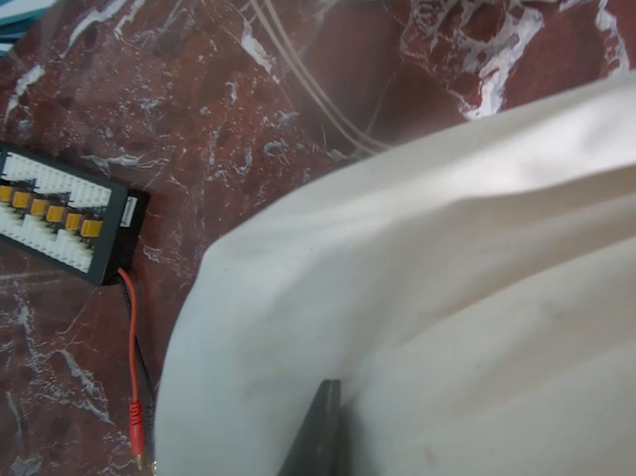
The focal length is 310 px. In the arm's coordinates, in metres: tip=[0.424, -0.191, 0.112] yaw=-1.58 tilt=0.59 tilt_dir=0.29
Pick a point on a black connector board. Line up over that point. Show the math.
Black connector board: pixel (58, 211)
Going straight down, the gripper lands at: (390, 320)
Error right in the image ≈ -0.240 m
Error up in the image ≈ 0.068 m
Image right, in the arm's axes = (cos(yaw), sin(yaw)) = (cos(-1.58), sin(-1.58)) = (-0.009, -1.000)
Image up, in the arm's axes = (-sin(yaw), cos(yaw)) = (1.000, -0.009)
Move = error right × image right + error up × image up = -0.240 × (-0.009, -1.000) + 0.068 × (1.000, -0.009) = (0.070, 0.239) m
Goal = tip + move = (0.424, -0.191) + (0.070, 0.239) = (0.494, 0.048) m
Length of the move = √(0.070² + 0.239²) = 0.249 m
Lined up before moving (within 0.02 m)? 0.249 ≥ 0.02, so no
